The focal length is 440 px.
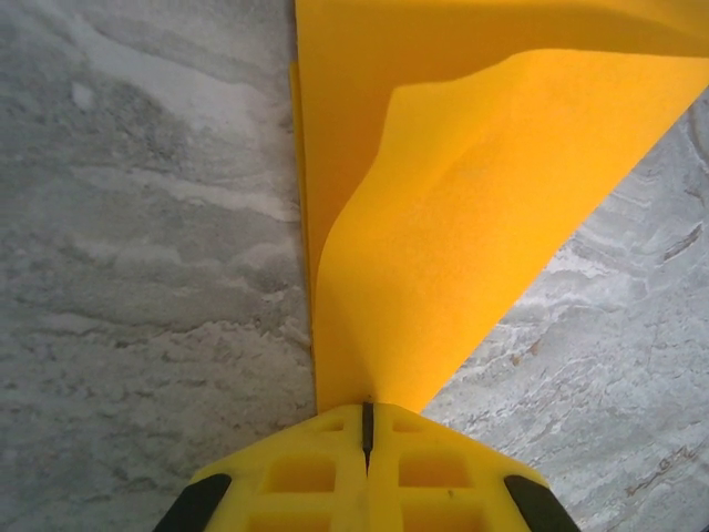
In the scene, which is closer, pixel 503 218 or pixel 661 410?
pixel 503 218

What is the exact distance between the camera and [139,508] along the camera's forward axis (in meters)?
0.07

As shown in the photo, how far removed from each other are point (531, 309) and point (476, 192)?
4.2 centimetres

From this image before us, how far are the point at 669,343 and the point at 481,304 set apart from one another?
0.386 ft

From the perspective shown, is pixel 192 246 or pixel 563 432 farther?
pixel 563 432

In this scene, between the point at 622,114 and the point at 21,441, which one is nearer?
the point at 21,441

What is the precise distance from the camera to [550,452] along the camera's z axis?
0.14 m

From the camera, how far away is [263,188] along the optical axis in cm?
6.9

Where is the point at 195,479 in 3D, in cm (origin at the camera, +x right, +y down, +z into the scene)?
(-2.4, 3.1, 6.2)

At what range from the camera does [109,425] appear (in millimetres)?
67

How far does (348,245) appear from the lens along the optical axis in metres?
0.08

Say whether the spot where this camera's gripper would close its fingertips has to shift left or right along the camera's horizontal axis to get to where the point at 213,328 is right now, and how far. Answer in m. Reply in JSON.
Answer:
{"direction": "left", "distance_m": 0.025}

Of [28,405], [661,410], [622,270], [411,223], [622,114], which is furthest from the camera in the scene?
[661,410]

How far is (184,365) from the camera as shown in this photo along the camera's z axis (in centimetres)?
7.1

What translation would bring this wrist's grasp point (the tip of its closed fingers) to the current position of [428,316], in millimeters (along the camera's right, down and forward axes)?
(13, -24, 0)

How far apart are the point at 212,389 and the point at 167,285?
0.80 inches

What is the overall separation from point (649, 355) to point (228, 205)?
0.544 ft

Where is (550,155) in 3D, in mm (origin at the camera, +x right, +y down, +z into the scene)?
(44, -26, 100)

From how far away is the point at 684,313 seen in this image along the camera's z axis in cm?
16.8

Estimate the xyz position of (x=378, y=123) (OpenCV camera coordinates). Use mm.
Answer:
(3, -25, 75)

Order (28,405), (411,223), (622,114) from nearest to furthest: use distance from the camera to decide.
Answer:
(28,405)
(411,223)
(622,114)

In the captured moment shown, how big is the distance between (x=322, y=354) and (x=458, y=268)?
3.4cm

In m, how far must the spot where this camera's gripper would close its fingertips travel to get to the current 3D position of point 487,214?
0.05

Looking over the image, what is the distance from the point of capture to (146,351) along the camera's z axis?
0.219ft

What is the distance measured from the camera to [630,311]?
5.70 inches

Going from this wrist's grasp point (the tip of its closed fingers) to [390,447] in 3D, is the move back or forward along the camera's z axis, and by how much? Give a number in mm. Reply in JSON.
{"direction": "back", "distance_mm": 22}
